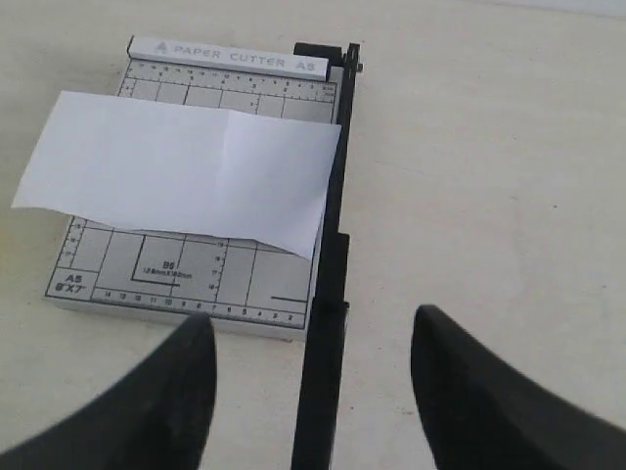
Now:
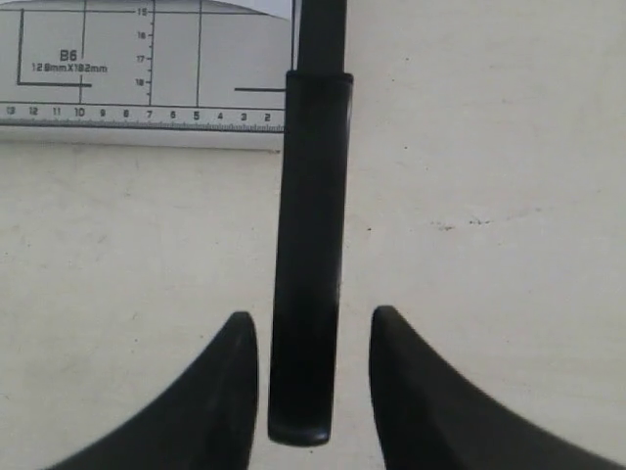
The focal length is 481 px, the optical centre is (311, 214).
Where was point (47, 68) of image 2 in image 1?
[153, 271]
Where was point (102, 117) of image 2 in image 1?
[182, 306]
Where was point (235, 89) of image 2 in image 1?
[271, 297]
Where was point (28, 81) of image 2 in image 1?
[138, 279]
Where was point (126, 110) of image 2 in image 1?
[199, 303]
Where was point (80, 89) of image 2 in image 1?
[172, 287]
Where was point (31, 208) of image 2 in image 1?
[105, 366]
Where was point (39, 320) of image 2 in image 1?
hidden
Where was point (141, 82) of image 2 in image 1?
[212, 287]
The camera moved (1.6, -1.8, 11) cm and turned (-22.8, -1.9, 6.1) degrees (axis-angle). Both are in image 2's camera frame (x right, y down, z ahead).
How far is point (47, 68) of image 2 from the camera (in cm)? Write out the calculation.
In image 1: (153, 271)
Lens distortion: small
With the camera's turn undone = (153, 271) rotated by (22.8, 1.9, -6.1) degrees = (163, 93)
Shift in x = 163 - 47 = 116 px
Pixels from centre = 163 - 311 = -148 px
Depth = (focal length × move right - pixels from centre × move ahead) / shift = (481 × 1.6 - (-148) × 11) / 116 = (769.6 - (-1628)) / 116 = 2397.6 / 116 = 20.7 cm
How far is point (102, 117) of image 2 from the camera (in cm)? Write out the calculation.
In image 1: (182, 306)
Lens distortion: small
With the camera's turn undone = (182, 306) rotated by (22.8, 1.9, -6.1) degrees = (199, 125)
Shift in x = 199 - 102 = 97 px
Pixels from centre = 199 - 311 = -112 px
Depth = (focal length × move right - pixels from centre × move ahead) / shift = (481 × 1.6 - (-112) × 11) / 97 = (769.6 - (-1232)) / 97 = 2001.6 / 97 = 20.6 cm
